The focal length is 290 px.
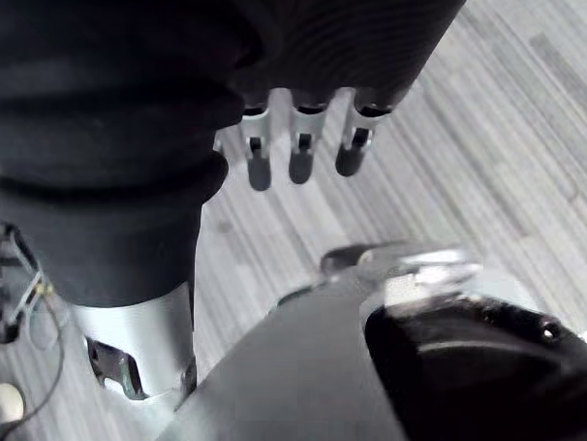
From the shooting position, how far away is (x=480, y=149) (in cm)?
56.4

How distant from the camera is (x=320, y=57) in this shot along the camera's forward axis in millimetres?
72

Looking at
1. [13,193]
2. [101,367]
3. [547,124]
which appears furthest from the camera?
[547,124]

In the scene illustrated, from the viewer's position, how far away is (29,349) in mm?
786

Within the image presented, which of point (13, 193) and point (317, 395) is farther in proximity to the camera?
point (317, 395)

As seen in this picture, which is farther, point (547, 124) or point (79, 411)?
point (79, 411)

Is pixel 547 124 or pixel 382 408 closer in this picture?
pixel 382 408

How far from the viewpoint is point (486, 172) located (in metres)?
0.555

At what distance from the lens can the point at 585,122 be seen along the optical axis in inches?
20.58

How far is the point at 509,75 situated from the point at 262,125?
0.652 m

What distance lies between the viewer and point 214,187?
0.065 metres

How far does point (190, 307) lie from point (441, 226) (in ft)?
1.880

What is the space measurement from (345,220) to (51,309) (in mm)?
828

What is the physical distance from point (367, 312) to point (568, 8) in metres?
0.790

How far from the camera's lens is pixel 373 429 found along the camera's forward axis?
0.089 metres

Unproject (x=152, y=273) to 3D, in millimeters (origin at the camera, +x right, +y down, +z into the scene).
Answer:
(-29, 11, 60)

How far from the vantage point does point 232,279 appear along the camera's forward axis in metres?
0.657

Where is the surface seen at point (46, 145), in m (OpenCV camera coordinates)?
(-0.035, -0.011, 0.041)

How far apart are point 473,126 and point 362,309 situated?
595 mm

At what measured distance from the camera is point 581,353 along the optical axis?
146 mm

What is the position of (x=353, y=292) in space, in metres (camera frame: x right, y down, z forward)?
(0.027, 0.032, 0.131)

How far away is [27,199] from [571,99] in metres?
0.761

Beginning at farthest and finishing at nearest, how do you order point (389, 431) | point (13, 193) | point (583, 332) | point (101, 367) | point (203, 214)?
point (203, 214) > point (583, 332) > point (389, 431) > point (101, 367) > point (13, 193)
